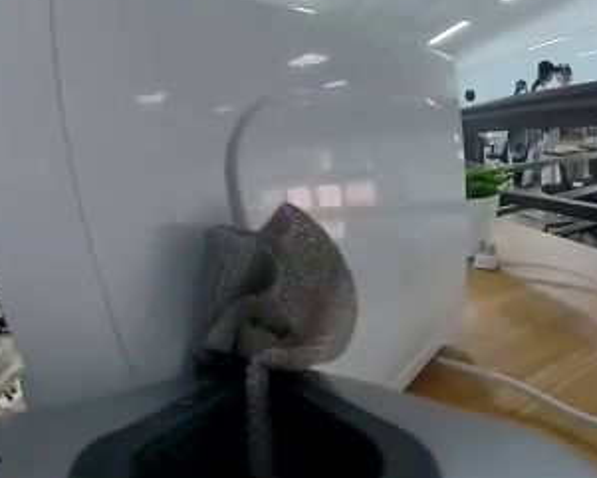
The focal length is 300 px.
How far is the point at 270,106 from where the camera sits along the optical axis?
10.1 cm

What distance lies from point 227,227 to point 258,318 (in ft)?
0.105

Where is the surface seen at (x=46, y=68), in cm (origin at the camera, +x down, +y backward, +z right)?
(-4.3, -5.4, -6.3)

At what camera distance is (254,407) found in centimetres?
9.2

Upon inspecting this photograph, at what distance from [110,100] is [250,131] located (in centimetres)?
4.6

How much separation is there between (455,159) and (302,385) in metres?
0.205

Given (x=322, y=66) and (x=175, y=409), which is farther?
(x=322, y=66)

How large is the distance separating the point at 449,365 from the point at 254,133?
251mm

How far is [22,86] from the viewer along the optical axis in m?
0.051

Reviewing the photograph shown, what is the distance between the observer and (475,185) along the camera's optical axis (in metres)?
0.402

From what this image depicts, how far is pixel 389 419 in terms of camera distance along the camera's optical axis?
0.072 m

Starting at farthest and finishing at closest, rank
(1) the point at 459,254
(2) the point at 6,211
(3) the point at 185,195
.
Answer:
(1) the point at 459,254, (3) the point at 185,195, (2) the point at 6,211

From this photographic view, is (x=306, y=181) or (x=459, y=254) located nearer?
(x=306, y=181)

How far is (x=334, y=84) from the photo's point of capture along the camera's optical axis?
4.77 inches

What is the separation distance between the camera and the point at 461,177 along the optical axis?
0.227m

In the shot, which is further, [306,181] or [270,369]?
[306,181]

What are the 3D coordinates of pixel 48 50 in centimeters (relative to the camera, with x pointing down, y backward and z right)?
(-4.8, -5.3, -6.3)

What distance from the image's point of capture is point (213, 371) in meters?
0.098

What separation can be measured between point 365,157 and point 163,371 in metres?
0.124

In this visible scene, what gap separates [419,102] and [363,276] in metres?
0.115

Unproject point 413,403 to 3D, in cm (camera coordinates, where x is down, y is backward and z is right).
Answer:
(4.8, -7.9, 3.4)

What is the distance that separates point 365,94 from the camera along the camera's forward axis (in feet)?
0.447

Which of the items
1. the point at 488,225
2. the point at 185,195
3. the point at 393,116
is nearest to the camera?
the point at 185,195
